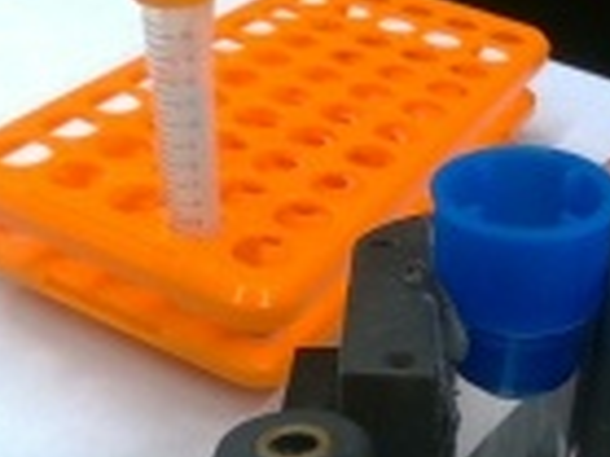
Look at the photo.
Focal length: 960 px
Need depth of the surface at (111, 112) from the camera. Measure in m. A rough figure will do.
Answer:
Around 0.34 m.
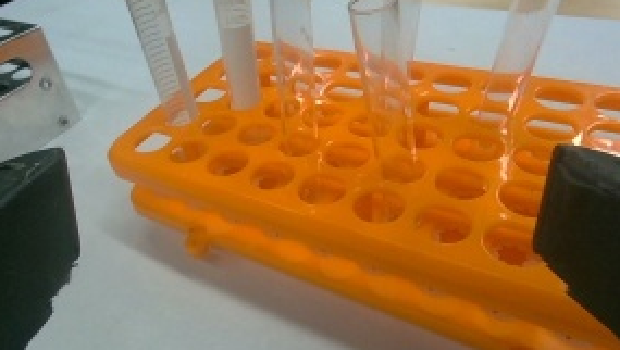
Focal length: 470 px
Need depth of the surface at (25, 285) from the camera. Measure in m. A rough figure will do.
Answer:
Around 0.07 m.
